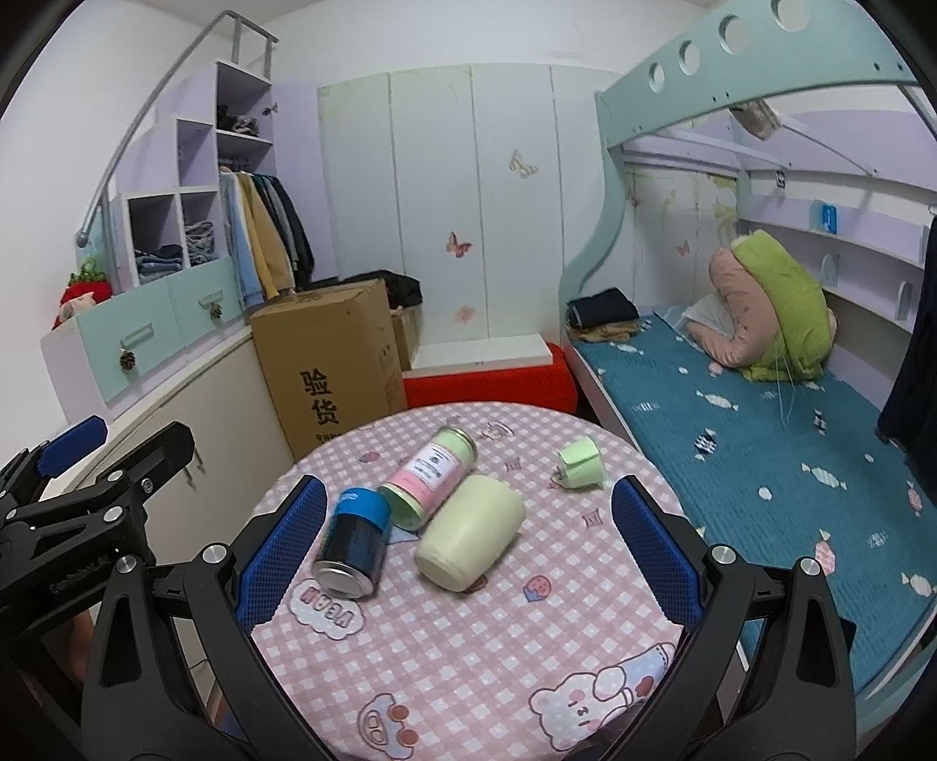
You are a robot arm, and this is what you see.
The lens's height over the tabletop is 323 mm.
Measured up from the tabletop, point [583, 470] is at 40 mm.
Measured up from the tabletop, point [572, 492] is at 0 mm.
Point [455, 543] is 62 mm above the tabletop.
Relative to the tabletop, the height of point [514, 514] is 51 mm.
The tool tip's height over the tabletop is 235 mm.
